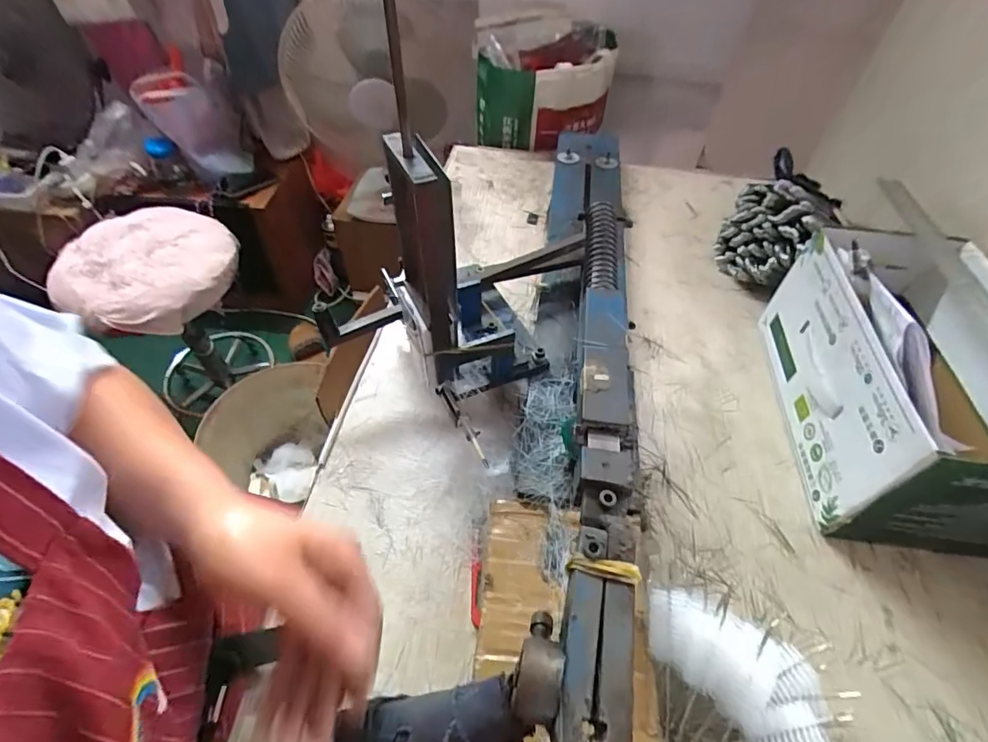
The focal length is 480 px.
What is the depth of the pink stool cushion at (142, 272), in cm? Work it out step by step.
Opposite edges: (49, 270), (237, 270)
Real span ≈ 37.4 cm
Span in pixels = 237 - 49 = 188 px
Depth = focal length · real span / span in pixels = 480 · 37.4 / 188 = 95.5 cm
